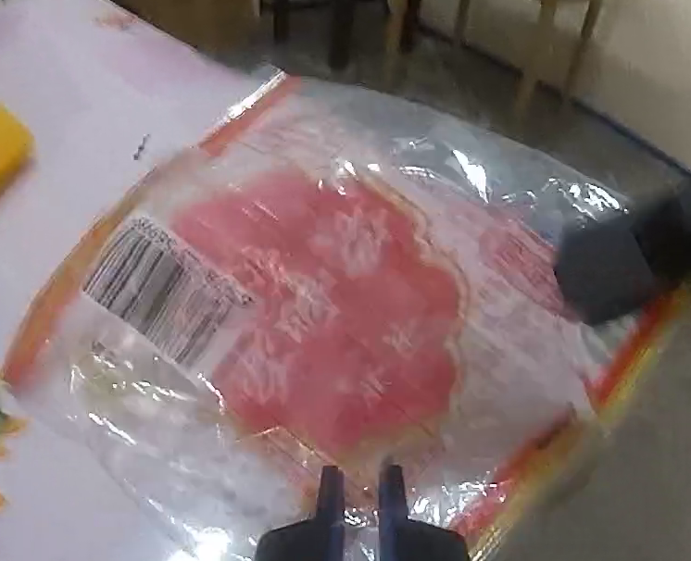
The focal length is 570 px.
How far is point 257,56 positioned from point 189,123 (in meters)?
1.347

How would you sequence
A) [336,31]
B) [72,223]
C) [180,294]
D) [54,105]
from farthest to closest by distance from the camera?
[336,31], [54,105], [72,223], [180,294]

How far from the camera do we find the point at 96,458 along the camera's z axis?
5.15 inches

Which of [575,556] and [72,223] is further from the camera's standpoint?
[575,556]

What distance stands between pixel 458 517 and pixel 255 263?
8.4 centimetres

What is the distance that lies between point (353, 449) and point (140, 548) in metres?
0.057

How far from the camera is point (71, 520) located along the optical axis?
11.8 cm

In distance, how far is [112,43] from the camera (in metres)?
0.342

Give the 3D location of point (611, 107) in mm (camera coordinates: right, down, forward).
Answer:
(710, -485, 1380)

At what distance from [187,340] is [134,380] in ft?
0.057

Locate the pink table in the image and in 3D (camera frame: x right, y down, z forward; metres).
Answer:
(9, 63), at (-0.228, -0.155, 0.321)

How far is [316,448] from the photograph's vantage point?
0.131m

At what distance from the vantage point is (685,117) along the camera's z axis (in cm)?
123.3

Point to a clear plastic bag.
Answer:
[323,303]

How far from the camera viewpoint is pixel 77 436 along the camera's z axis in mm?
135

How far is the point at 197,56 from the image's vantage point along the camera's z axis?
13.11 inches

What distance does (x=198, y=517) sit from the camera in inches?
4.82

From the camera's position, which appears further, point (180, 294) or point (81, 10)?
point (81, 10)

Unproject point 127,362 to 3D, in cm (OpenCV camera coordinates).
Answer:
(-5.7, 2.0, 14.0)
